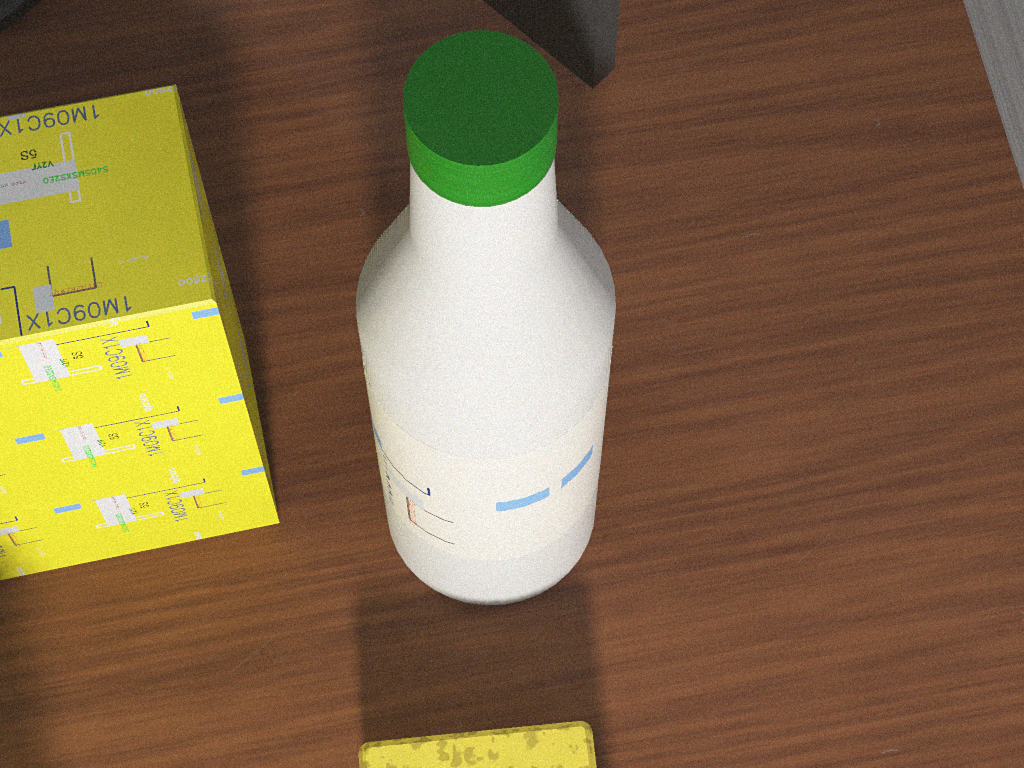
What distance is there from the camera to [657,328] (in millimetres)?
667

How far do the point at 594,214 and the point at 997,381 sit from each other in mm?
130

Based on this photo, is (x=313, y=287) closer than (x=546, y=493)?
No

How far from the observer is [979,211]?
682 mm

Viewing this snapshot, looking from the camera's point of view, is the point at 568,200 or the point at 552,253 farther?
the point at 568,200

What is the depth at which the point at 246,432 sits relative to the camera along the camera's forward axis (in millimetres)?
577

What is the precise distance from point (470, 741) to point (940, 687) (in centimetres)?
13.4

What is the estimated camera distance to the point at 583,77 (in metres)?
0.565

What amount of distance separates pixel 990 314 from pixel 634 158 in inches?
4.62

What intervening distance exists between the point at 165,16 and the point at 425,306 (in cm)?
26.1

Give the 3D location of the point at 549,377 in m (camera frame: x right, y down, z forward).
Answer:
(0.008, -0.001, 0.501)

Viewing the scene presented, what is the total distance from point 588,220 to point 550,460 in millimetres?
157

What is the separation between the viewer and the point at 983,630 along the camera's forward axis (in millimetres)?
630

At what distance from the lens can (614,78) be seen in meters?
0.700

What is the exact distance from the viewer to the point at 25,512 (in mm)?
594

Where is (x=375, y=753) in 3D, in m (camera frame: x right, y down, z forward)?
(-0.036, 0.097, 0.591)

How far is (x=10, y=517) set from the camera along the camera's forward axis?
594 millimetres

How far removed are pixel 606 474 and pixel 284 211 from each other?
12.9cm

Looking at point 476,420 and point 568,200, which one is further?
point 568,200

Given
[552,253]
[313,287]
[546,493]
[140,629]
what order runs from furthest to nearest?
[313,287], [140,629], [546,493], [552,253]

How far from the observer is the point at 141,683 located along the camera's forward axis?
624 millimetres

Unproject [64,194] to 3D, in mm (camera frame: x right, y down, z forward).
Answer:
(-103, -43, 515)

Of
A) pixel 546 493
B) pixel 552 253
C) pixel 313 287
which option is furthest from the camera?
pixel 313 287
